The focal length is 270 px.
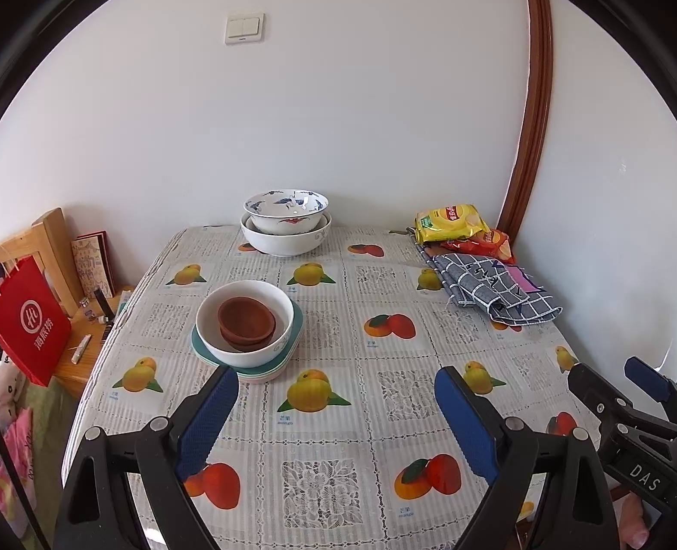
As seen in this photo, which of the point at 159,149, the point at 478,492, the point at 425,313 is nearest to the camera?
the point at 478,492

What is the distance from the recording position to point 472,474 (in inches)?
8.42

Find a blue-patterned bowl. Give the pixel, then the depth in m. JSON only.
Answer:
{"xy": [286, 209], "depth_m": 0.615}

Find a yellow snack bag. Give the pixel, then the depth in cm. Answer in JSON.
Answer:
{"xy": [451, 223], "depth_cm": 59.2}

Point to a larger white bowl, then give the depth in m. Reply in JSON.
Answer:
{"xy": [286, 240], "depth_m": 0.483}

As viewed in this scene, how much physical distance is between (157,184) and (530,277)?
3.184ft

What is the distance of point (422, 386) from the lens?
12.58 inches

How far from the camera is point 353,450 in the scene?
0.243 m

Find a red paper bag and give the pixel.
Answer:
[31, 320]

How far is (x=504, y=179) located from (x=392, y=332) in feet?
2.133

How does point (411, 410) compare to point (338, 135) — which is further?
point (338, 135)

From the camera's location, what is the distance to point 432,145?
0.611m

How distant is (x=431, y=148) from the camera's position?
61.5cm

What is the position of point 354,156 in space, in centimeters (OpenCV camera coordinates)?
(3.8, -29.4, 61.0)

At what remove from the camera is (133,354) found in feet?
0.975

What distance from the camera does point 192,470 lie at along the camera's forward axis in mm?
56

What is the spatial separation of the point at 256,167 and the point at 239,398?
523 millimetres

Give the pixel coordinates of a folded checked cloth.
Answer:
[496,290]

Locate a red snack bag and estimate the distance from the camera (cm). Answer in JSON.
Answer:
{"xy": [490, 243], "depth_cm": 58.6}

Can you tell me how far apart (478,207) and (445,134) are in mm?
257

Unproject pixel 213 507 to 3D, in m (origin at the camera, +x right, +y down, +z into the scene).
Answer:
(-0.126, 0.227, 0.164)

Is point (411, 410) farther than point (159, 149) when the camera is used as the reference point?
No

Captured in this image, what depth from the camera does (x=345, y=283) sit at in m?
0.487
